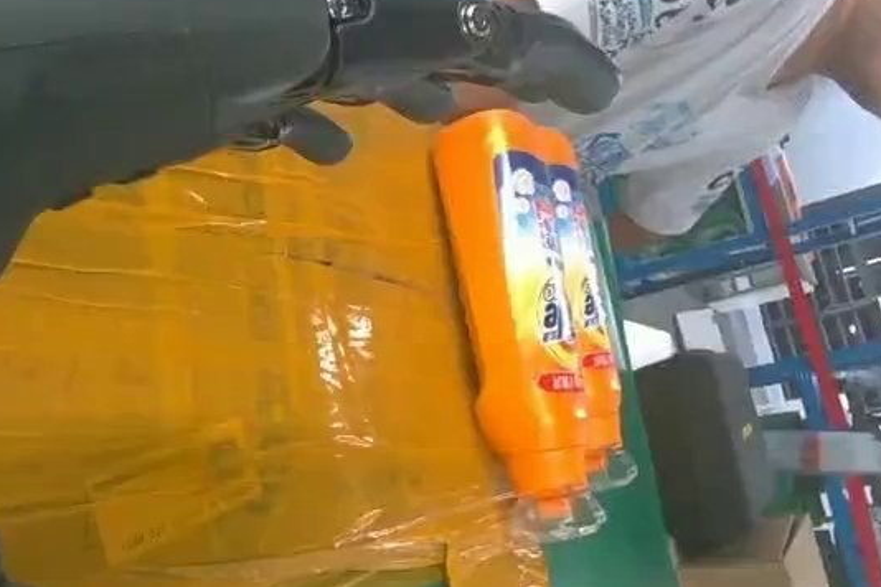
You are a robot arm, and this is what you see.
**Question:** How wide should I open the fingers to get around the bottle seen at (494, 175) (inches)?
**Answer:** 2.7 in.

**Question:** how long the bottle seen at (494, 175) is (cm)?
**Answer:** 29.5 cm.

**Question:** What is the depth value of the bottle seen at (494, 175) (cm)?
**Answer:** 49.5 cm.

